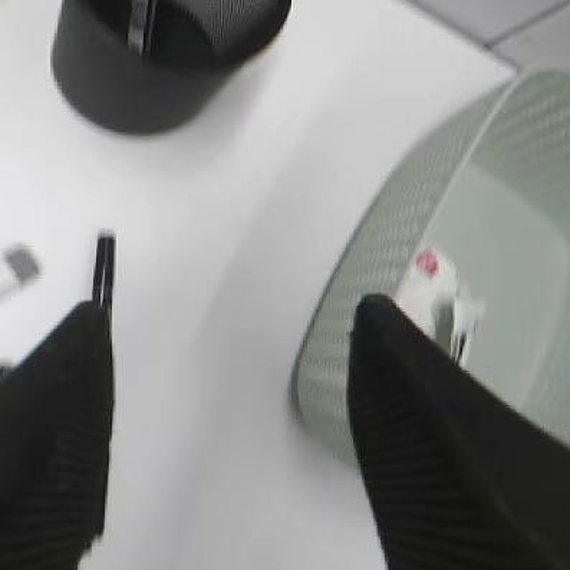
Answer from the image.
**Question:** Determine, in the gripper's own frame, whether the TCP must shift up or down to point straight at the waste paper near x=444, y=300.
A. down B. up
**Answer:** A

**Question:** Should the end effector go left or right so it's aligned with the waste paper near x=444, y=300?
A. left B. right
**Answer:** B

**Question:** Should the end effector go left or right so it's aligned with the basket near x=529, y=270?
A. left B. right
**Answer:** B

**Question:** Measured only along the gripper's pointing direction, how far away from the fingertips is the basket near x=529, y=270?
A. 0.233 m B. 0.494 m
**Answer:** A

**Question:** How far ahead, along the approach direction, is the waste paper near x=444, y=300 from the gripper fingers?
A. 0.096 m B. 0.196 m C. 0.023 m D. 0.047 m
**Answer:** B

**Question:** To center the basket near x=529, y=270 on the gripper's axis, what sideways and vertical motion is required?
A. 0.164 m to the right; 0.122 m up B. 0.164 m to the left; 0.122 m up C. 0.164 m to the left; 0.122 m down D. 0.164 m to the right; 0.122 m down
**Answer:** D

